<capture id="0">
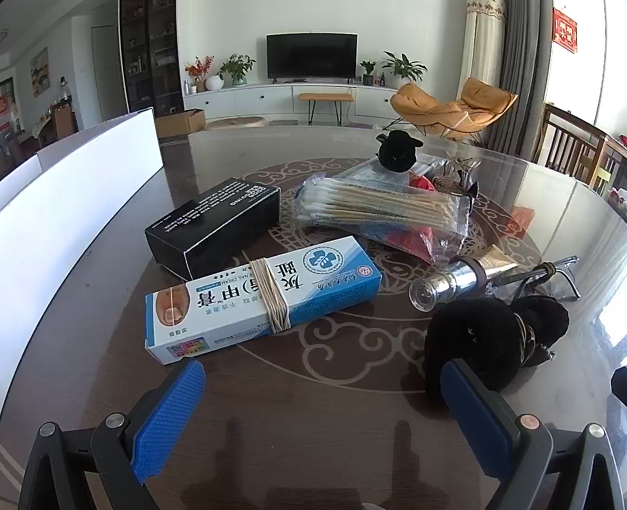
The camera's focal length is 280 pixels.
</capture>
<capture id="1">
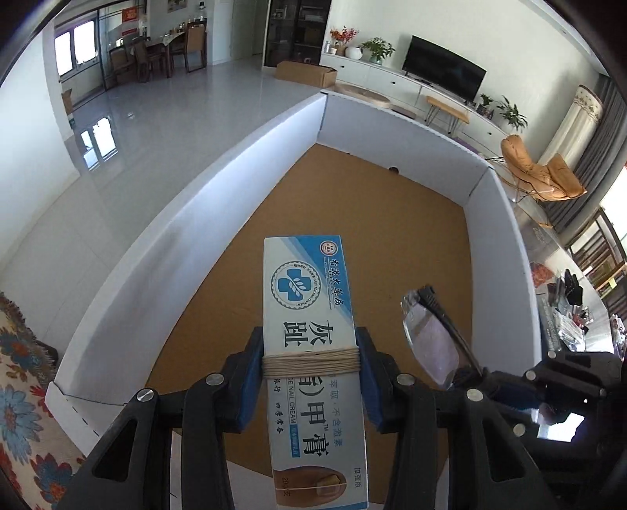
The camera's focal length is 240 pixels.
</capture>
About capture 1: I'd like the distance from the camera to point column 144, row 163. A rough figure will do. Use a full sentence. Measured from the camera, point column 144, row 163 is 1.24 m away.
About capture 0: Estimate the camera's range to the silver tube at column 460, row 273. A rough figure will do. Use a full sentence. The camera depth at the silver tube at column 460, row 273 is 0.17 m.
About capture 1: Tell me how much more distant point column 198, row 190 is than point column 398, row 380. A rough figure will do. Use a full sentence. Point column 198, row 190 is more remote from the camera than point column 398, row 380 by 0.10 m.
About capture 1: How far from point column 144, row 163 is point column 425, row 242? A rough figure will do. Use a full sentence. The straight-line distance between point column 425, row 242 and point column 144, row 163 is 1.72 m.
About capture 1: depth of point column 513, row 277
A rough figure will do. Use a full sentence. From the lens, point column 513, row 277 is about 0.19 m away.
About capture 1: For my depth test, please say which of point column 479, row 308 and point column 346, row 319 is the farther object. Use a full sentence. Checking point column 479, row 308 against point column 346, row 319, the farther from the camera turns out to be point column 479, row 308.
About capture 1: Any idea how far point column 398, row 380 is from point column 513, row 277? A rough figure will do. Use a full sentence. A straight line from point column 398, row 380 to point column 513, row 277 would be 0.22 m long.
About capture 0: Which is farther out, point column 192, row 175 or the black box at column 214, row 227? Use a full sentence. Seen from the camera, of point column 192, row 175 and the black box at column 214, row 227 the further one is point column 192, row 175.
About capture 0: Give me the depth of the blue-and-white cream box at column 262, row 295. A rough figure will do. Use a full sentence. From the lens, the blue-and-white cream box at column 262, row 295 is about 0.16 m away.
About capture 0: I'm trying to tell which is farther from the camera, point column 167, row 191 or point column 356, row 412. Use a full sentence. Seen from the camera, of point column 167, row 191 and point column 356, row 412 the further one is point column 167, row 191.
